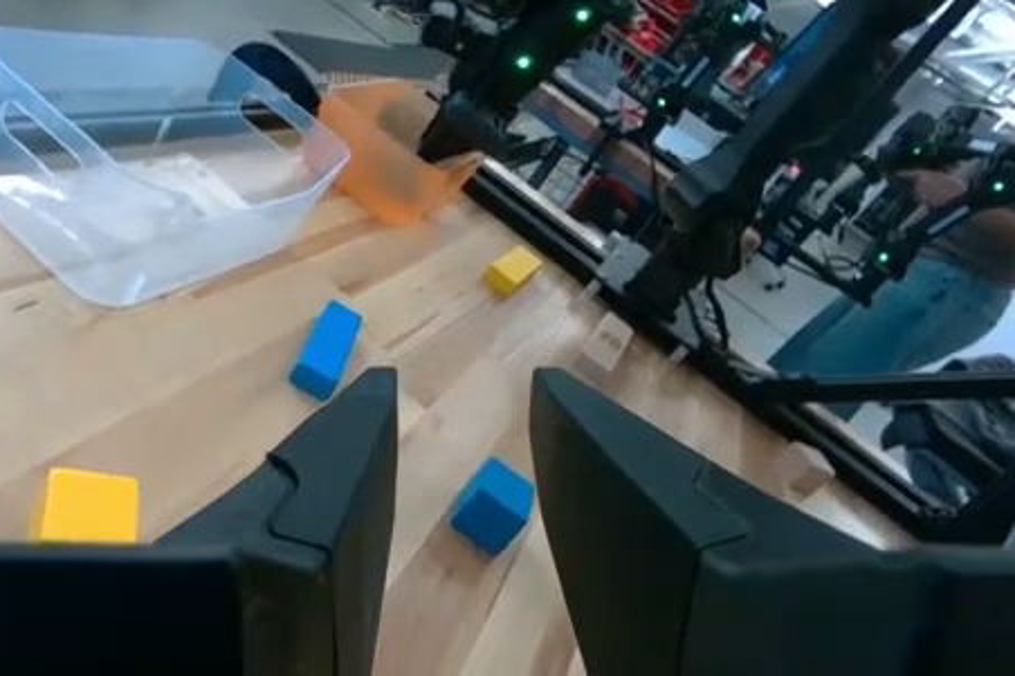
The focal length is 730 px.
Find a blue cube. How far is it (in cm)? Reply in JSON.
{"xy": [490, 508], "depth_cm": 36.7}
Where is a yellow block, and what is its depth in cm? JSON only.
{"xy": [86, 515], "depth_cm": 24.2}
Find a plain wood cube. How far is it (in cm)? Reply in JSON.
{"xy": [800, 472], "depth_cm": 64.3}
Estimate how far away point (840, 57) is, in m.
0.625
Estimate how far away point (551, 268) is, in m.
0.759
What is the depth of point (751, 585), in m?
0.053
